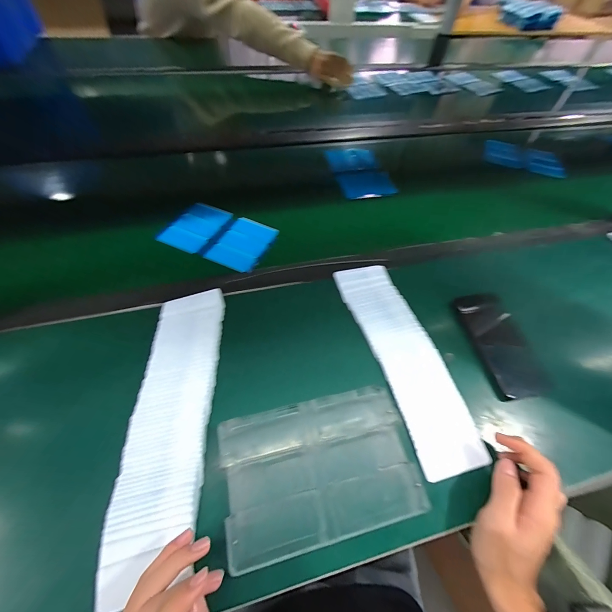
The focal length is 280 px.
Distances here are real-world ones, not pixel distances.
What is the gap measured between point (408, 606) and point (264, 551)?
21.3cm

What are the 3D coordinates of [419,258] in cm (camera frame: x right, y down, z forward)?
(20.3, -8.4, 49.9)

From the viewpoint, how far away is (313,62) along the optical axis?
0.869 metres

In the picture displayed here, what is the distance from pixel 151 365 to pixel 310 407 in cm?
20.5

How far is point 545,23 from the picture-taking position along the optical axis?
1.383 meters

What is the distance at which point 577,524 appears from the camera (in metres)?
0.627

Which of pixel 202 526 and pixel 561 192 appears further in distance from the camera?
pixel 561 192

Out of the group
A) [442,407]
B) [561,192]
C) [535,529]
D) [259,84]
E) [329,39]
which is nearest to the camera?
[535,529]

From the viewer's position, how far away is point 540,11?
1380mm

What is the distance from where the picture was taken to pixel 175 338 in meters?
0.377

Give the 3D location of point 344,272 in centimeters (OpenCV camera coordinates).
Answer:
(6.4, -5.6, 46.1)

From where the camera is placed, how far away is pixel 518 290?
49.1 centimetres

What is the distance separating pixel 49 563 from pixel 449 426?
2.260ft

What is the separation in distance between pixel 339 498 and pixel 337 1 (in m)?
1.744

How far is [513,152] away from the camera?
715 millimetres

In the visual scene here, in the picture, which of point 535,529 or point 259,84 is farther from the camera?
point 259,84

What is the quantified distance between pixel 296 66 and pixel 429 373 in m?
1.036

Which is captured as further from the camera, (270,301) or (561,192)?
(561,192)

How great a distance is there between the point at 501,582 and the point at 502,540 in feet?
0.131

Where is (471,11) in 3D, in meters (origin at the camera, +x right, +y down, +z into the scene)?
(0.852, -1.511, 1.438)

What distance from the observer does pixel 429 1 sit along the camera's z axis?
4.918 feet

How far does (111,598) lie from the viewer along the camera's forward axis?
0.244 meters

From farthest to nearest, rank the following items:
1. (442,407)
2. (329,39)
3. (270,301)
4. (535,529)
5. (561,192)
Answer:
(329,39)
(561,192)
(270,301)
(442,407)
(535,529)
